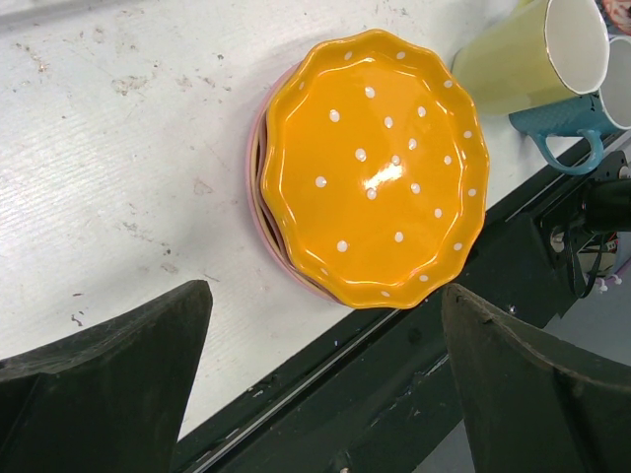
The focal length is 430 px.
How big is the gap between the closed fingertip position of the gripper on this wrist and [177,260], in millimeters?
178

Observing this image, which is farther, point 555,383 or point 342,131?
point 342,131

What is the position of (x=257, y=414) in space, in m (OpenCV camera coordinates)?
(-0.044, 0.136, 0.327)

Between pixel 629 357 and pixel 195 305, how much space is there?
658 mm

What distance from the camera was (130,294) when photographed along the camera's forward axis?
0.935 feet

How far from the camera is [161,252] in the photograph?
293 mm

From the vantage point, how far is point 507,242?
1.472 ft

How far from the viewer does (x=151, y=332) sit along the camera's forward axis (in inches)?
4.15

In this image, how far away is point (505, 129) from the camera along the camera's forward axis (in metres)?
0.44

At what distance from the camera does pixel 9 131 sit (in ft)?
0.84

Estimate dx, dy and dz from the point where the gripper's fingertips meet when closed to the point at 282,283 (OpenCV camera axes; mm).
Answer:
(-29, 17, 183)

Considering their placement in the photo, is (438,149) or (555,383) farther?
(438,149)

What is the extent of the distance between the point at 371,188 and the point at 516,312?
256 mm

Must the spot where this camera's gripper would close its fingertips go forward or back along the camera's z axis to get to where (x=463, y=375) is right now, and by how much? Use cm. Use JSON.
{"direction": "back", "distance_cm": 3.1}

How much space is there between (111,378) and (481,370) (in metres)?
0.09

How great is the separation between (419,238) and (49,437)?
0.29 metres

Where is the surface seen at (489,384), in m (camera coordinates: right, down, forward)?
(0.041, 0.035, 0.098)

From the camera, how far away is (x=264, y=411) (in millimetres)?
330

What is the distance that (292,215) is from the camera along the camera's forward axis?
0.28 m

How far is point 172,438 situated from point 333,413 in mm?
259

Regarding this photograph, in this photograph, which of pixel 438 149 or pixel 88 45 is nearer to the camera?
pixel 88 45

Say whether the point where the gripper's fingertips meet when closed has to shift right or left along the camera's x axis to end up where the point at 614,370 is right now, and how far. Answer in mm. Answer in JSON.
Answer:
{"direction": "right", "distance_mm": 49}

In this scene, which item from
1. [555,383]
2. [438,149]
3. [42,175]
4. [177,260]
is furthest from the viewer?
[438,149]

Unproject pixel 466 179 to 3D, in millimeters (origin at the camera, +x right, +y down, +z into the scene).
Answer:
(126, -47, 349)

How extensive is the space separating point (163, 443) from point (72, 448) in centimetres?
4.1

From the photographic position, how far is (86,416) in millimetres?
80

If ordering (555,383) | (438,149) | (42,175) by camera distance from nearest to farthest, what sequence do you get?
(555,383)
(42,175)
(438,149)
